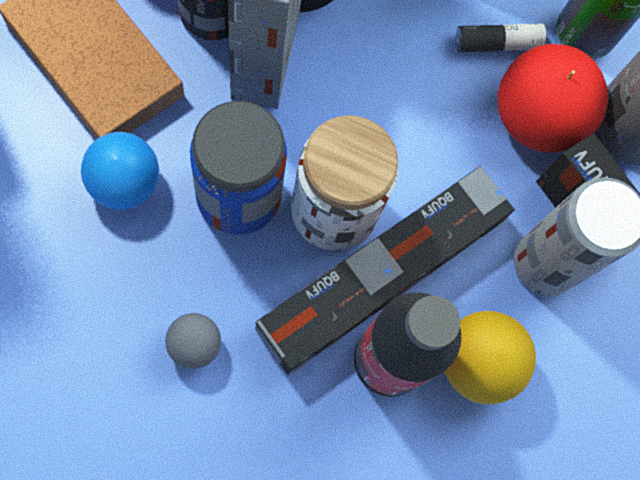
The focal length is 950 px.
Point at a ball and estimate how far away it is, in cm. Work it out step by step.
Pixel: (193, 340)
Endpoints: (165, 341), (220, 341)
Size in the image = 220 - 165 = 55 px
Physical size ~ 3.8 cm
Distance from the camera = focal length * physical size / size in the image = 950 * 3.8 / 55 = 65.6 cm
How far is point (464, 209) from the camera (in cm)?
70.2
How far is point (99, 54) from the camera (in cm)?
72.0
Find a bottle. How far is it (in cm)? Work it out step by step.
Pixel: (408, 344)
Endpoints: (379, 315), (438, 374)
Size in the image = sqrt((438 - 379)**2 + (374 - 315)**2) = 83 px
Physical size ~ 5.2 cm
Distance from the camera = focal length * physical size / size in the image = 950 * 5.2 / 83 = 59.5 cm
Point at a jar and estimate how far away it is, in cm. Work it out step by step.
Pixel: (238, 166)
Endpoints: (191, 168), (284, 168)
Size in the image = 284 - 191 = 93 px
Physical size ~ 6.2 cm
Distance from the camera = focal length * physical size / size in the image = 950 * 6.2 / 93 = 63.3 cm
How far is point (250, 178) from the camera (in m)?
0.61
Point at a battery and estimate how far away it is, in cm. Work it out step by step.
Pixel: (499, 37)
Endpoints: (455, 39), (545, 36)
Size in the image = sqrt((545 - 455)**2 + (39 - 36)**2) = 90 px
Physical size ~ 7.3 cm
Distance from the camera = focal length * physical size / size in the image = 950 * 7.3 / 90 = 77.1 cm
